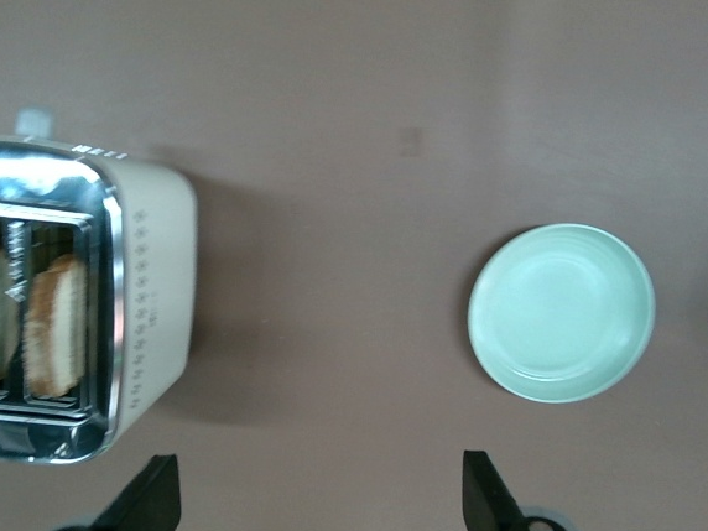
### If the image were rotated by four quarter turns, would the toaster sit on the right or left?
Left.

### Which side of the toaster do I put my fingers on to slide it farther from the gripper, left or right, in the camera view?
Right.

